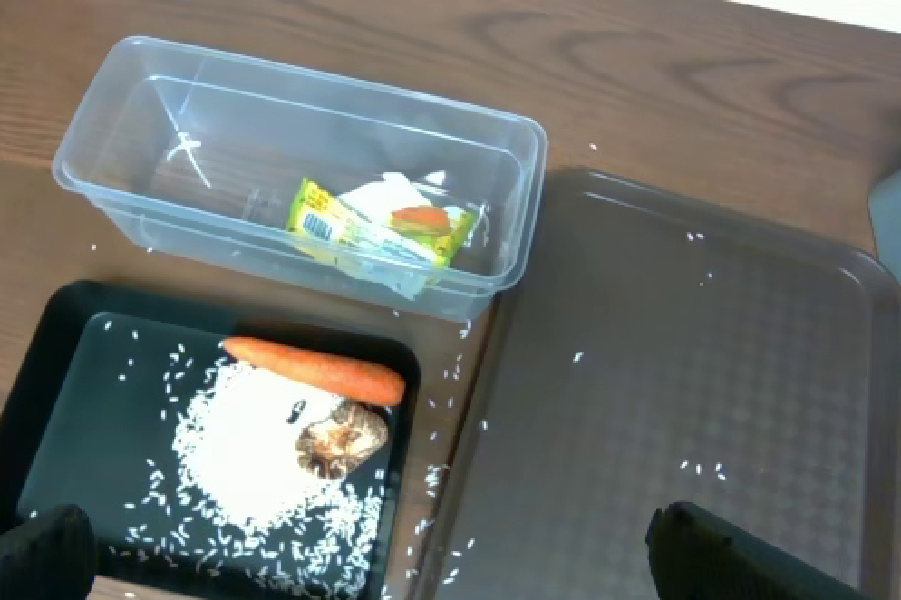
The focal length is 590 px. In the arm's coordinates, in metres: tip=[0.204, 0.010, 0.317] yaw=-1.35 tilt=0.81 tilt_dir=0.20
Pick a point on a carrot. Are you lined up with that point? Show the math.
Carrot: pixel (319, 370)
Spot straight below the gripper: (359, 541)
Error right in the image ≈ -0.031 m
Error up in the image ≈ 0.114 m
Image right, in the arm's axes = (cos(yaw), sin(yaw)) = (cos(-1.35), sin(-1.35)) = (0.219, -0.976)
Image up, in the arm's axes = (-sin(yaw), cos(yaw)) = (0.976, 0.219)
Move = error right × image right + error up × image up = -0.031 × (0.219, -0.976) + 0.114 × (0.976, 0.219) = (0.104, 0.055) m
Target = tip + move = (0.204, 0.010) + (0.104, 0.055) = (0.308, 0.065) m
Length of the move = √(0.104² + 0.055²) = 0.118 m
Lined up (within 0.02 m)? 0.118 ≥ 0.02, so no
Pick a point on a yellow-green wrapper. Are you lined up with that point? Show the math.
Yellow-green wrapper: pixel (338, 218)
Spot straight below the gripper: (359, 541)
Error right in the image ≈ -0.021 m
Error up in the image ≈ 0.223 m
Image right, in the arm's axes = (cos(yaw), sin(yaw)) = (cos(-1.35), sin(-1.35)) = (0.219, -0.976)
Image up, in the arm's axes = (-sin(yaw), cos(yaw)) = (0.976, 0.219)
Move = error right × image right + error up × image up = -0.021 × (0.219, -0.976) + 0.223 × (0.976, 0.219) = (0.213, 0.069) m
Target = tip + move = (0.204, 0.010) + (0.213, 0.069) = (0.417, 0.079) m
Length of the move = √(0.213² + 0.069²) = 0.224 m
Lined up (within 0.02 m)? 0.224 ≥ 0.02, so no
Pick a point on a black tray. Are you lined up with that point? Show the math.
Black tray: pixel (37, 426)
Spot straight below the gripper: (359, 541)
Error right in the image ≈ -0.231 m
Error up in the image ≈ 0.072 m
Image right, in the arm's axes = (cos(yaw), sin(yaw)) = (cos(-1.35), sin(-1.35)) = (0.219, -0.976)
Image up, in the arm's axes = (-sin(yaw), cos(yaw)) = (0.976, 0.219)
Move = error right × image right + error up × image up = -0.231 × (0.219, -0.976) + 0.072 × (0.976, 0.219) = (0.020, 0.241) m
Target = tip + move = (0.204, 0.010) + (0.020, 0.241) = (0.224, 0.251) m
Length of the move = √(0.020² + 0.241²) = 0.242 m
Lined up (within 0.02 m)? 0.242 ≥ 0.02, so no
